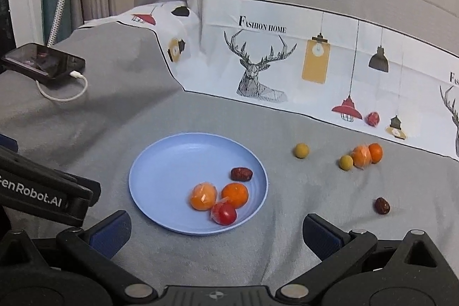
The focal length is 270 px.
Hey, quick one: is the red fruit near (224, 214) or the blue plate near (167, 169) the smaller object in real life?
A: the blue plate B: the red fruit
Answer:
B
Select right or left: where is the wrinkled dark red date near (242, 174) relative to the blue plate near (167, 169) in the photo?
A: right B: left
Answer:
A
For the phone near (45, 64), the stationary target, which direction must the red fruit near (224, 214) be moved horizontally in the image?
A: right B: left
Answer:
B
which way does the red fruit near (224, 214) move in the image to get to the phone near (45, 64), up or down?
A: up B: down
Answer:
A
